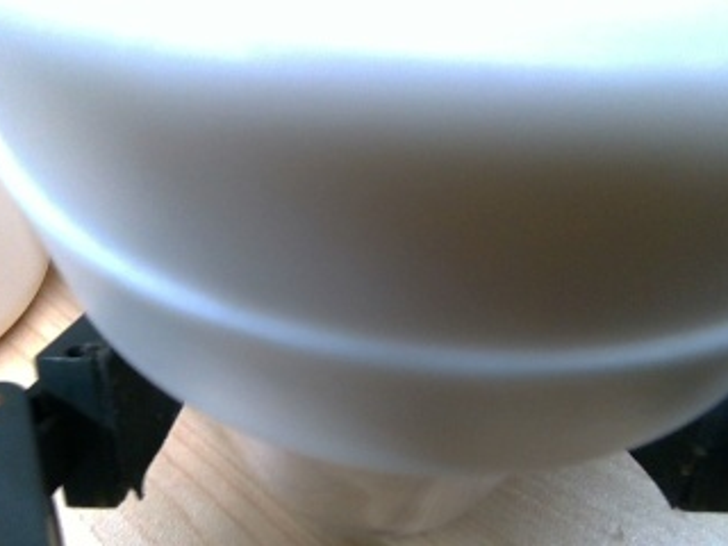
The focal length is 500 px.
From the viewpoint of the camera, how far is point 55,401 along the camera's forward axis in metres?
0.069

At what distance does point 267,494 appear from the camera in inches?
4.65

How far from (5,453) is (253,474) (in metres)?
0.074

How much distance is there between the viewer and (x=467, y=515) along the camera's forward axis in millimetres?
117

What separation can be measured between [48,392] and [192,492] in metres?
0.061

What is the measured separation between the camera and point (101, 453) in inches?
2.79

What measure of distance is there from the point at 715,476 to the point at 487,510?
56 mm

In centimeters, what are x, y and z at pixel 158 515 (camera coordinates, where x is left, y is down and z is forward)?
(4.9, 5.7, 11.4)

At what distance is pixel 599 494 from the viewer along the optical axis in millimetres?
121

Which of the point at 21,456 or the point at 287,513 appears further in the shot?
the point at 287,513

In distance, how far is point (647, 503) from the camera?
121 millimetres

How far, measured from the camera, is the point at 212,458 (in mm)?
122

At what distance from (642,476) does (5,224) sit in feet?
0.592

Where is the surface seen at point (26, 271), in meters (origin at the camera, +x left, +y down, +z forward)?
(0.099, 0.000, 0.140)

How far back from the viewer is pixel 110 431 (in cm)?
7.0

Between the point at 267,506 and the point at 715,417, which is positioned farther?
the point at 267,506
